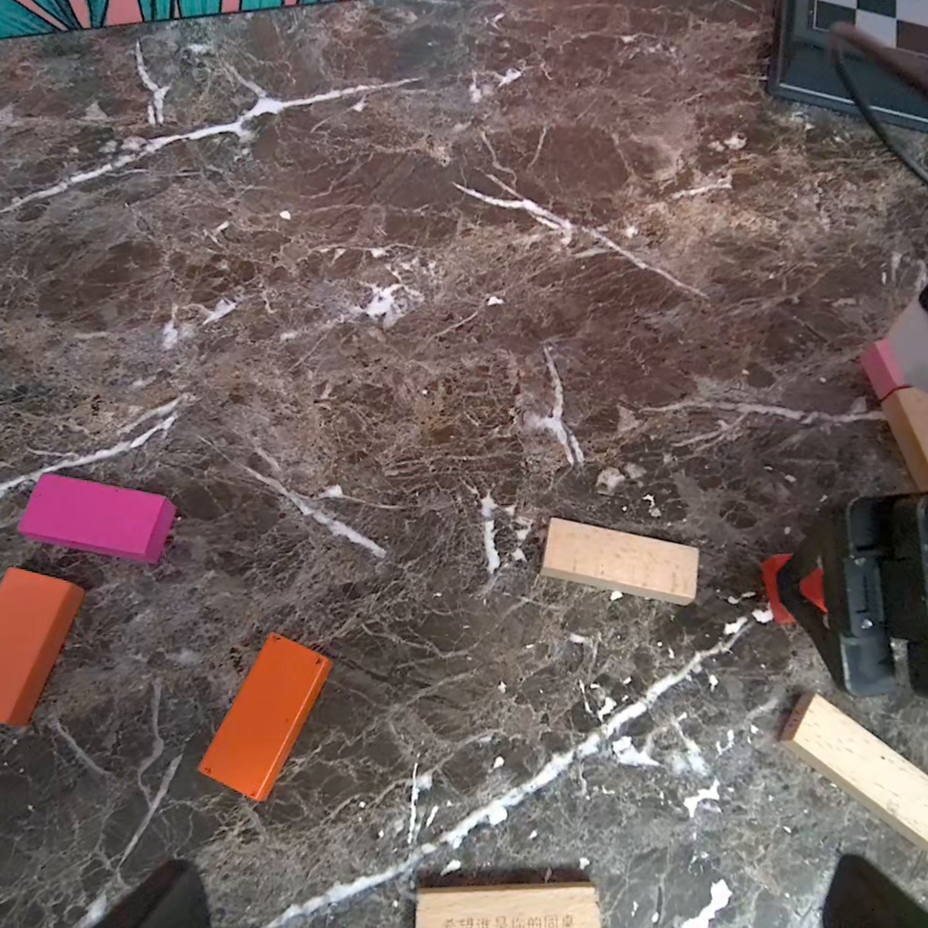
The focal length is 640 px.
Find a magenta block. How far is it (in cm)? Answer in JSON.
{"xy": [95, 516], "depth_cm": 30.0}
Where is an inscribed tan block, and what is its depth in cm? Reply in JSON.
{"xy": [509, 925], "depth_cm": 25.6}
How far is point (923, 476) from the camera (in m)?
0.348
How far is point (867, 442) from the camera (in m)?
0.361
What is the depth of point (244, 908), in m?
0.264
